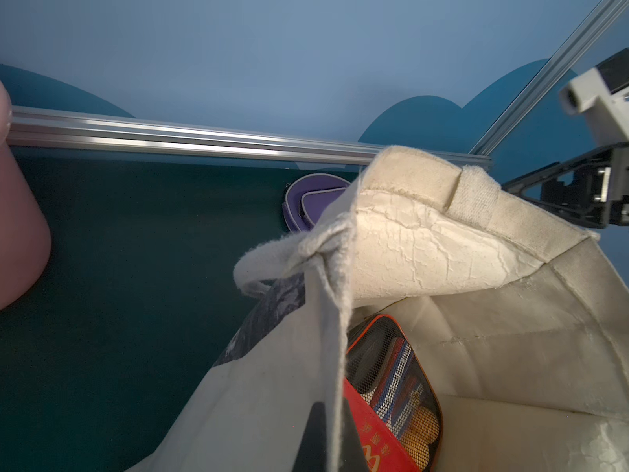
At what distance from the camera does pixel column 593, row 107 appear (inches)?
9.6 inches
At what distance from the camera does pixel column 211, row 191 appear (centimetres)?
44.3 centimetres
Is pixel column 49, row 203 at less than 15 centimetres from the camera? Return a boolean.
false
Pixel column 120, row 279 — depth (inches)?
13.0 inches
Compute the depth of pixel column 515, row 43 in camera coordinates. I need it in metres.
0.519 metres
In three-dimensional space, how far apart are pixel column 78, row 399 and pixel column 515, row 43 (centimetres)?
84.5 centimetres
